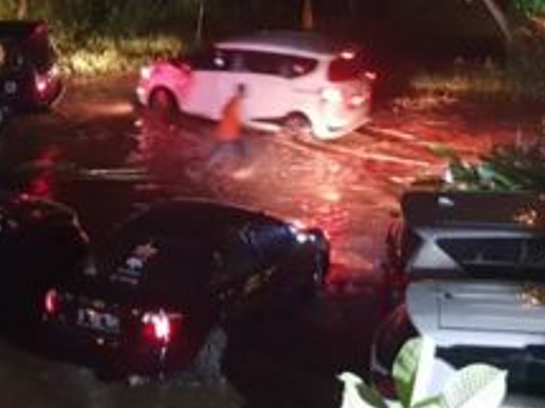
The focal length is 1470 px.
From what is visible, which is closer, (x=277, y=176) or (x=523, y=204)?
(x=523, y=204)

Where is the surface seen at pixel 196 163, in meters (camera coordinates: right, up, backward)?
(-1.00, 0.53, -19.26)

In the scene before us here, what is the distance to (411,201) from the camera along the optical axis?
12.7m

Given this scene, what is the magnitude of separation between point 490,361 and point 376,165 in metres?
9.71

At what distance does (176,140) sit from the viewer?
67.4ft

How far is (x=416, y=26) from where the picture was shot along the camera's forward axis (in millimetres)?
29350

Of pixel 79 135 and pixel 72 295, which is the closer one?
pixel 72 295

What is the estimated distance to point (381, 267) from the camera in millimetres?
14862

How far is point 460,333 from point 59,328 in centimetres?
365

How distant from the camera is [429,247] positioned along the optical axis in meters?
11.9

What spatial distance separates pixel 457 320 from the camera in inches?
381

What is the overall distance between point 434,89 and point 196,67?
4.82 metres

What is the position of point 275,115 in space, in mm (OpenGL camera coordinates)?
(34, 1233, -20450)

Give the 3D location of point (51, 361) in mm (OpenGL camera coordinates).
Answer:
(-1845, -1314, -12323)

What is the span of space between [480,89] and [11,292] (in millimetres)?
12713

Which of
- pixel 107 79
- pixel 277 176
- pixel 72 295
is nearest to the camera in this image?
pixel 72 295

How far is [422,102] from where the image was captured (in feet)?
76.3

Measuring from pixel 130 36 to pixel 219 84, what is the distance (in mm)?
6376

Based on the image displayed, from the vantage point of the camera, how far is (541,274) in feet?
38.8

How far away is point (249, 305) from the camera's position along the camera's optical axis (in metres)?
12.6

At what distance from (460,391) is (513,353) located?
16.8ft

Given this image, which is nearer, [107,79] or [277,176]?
[277,176]

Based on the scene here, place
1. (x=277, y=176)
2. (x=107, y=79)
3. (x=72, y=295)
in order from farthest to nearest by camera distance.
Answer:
1. (x=107, y=79)
2. (x=277, y=176)
3. (x=72, y=295)
